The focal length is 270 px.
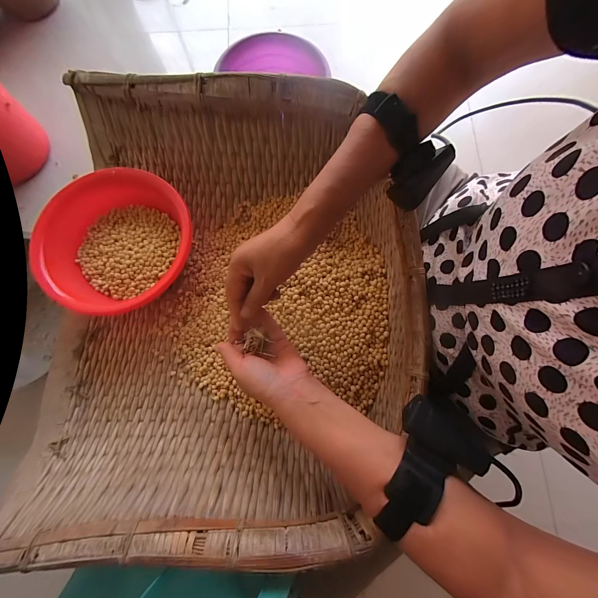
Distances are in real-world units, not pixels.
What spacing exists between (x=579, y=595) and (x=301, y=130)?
508 millimetres

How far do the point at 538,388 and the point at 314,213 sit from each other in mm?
221

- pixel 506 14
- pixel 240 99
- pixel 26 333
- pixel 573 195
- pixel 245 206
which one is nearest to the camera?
pixel 573 195

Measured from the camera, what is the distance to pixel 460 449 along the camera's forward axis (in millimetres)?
228

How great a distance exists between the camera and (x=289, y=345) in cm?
33.6

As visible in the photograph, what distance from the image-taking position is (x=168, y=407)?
406 mm

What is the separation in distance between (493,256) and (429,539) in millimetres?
228

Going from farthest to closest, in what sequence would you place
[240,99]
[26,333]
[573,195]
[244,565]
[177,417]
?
[26,333] > [177,417] > [240,99] > [244,565] > [573,195]

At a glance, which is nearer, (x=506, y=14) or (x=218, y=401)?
(x=506, y=14)

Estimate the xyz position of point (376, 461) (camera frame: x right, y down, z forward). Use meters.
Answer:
(0.067, 0.142, 0.235)

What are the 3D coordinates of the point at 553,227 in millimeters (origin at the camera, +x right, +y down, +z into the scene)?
(167, -47, 177)

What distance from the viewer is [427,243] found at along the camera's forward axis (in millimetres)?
353

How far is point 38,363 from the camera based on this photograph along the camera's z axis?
0.757m

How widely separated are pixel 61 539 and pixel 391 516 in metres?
0.337

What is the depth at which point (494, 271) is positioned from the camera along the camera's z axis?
0.220 m

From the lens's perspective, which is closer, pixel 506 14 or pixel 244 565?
pixel 506 14

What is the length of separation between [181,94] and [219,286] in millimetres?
273

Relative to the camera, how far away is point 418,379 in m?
0.294

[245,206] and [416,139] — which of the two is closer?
[416,139]

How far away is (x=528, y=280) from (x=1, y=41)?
5.960ft

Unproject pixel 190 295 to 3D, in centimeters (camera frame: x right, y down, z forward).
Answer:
(-17.8, -0.6, 44.1)

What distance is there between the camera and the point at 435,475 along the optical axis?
0.740 ft

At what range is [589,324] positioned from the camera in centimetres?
15.7
